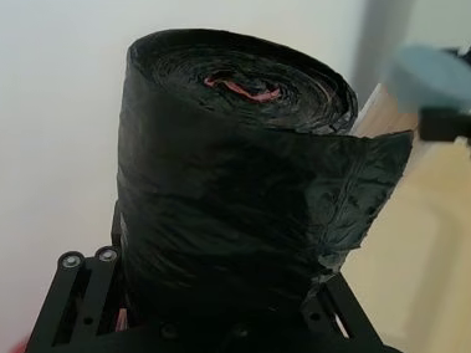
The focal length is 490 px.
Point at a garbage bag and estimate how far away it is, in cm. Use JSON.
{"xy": [249, 194], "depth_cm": 9.2}
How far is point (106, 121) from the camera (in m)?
0.35
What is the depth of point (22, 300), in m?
0.32
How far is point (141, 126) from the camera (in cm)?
9.7
